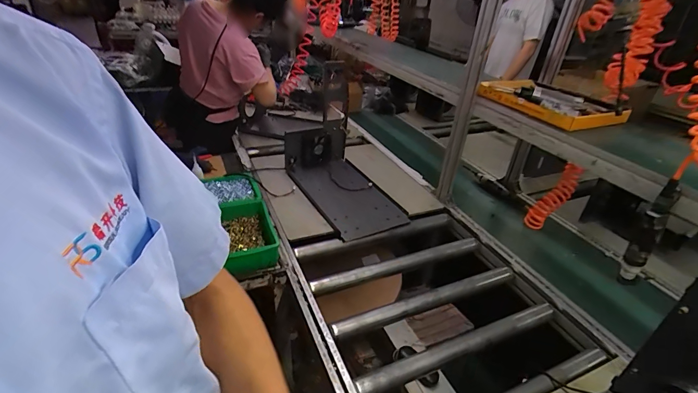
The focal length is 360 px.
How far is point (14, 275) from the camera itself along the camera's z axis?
0.519 feet

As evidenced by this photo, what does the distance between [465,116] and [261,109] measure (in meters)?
1.131

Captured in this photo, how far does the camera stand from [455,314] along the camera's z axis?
1373 millimetres

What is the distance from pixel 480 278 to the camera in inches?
41.16

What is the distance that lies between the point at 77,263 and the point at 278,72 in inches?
91.99

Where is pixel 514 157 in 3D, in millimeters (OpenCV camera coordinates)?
(614, -146, 1324)

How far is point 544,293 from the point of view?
3.339 feet

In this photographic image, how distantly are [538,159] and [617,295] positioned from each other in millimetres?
734

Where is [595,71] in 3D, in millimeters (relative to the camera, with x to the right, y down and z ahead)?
(1587, -806, 2295)

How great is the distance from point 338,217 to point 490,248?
502 mm

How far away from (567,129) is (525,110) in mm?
145

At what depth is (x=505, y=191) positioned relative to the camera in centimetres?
143.6

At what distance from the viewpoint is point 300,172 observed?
1.374 m

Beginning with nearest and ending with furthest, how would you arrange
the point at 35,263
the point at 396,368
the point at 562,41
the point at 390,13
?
the point at 35,263 < the point at 396,368 < the point at 562,41 < the point at 390,13

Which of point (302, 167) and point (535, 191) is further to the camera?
point (535, 191)

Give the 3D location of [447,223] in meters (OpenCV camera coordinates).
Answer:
(0.351, 0.096, 1.277)

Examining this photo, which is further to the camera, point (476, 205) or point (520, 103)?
point (476, 205)

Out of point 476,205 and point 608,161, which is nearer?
point 608,161

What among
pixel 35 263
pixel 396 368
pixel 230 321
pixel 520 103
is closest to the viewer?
pixel 35 263

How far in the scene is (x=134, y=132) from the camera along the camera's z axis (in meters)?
0.271

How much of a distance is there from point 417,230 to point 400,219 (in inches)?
2.74

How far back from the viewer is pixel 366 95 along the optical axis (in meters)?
2.155

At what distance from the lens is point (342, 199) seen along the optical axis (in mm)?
1315
